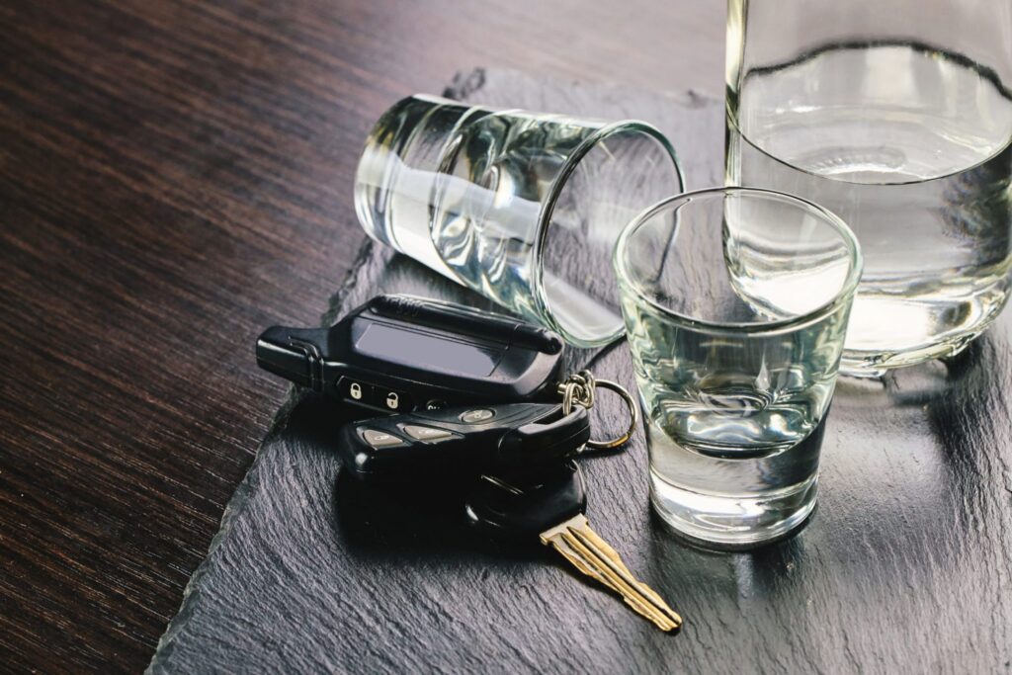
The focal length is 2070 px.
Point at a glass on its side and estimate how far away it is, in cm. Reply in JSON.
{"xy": [513, 202], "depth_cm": 45.8}
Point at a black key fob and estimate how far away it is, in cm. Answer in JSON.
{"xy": [417, 356], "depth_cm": 44.4}
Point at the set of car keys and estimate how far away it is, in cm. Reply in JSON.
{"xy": [468, 420], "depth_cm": 42.5}
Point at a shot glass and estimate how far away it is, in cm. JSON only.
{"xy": [735, 355], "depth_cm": 38.4}
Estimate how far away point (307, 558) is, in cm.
42.0
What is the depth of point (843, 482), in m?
0.43
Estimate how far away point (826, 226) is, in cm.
40.5
